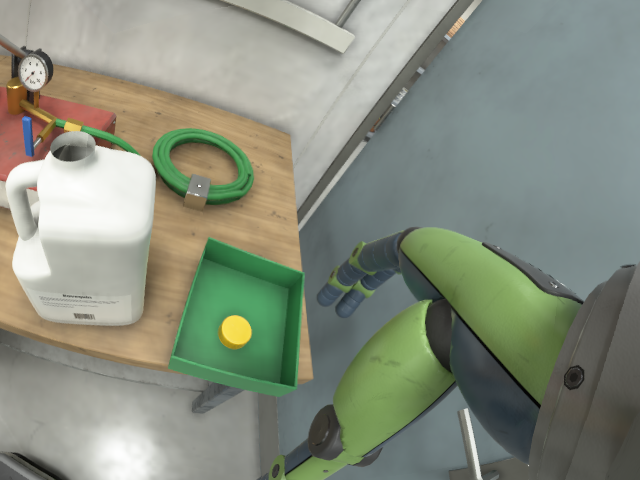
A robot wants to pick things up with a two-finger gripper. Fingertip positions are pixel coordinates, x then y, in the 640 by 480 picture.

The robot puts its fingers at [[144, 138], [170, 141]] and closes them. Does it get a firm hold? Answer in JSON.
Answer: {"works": false, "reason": "finger_hits_object"}

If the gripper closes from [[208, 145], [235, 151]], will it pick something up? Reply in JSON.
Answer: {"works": false, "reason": "finger_hits_object"}

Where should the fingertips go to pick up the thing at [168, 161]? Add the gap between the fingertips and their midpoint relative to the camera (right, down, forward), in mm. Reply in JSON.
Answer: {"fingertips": [[149, 150], [173, 157]], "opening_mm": 56, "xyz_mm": [-334, -181, 566]}

